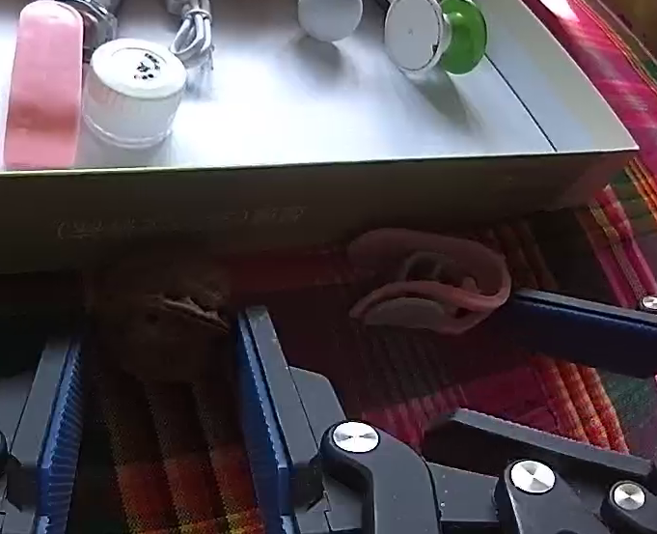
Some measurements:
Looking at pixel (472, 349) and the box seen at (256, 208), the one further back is pixel (472, 349).
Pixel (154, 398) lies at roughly five inches from the camera.
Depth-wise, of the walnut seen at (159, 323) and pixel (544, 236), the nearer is the walnut seen at (159, 323).
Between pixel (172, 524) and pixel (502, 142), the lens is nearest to pixel (172, 524).
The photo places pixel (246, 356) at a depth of four inches.
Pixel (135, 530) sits four inches from the camera.
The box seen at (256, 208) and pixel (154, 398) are two inches apart.
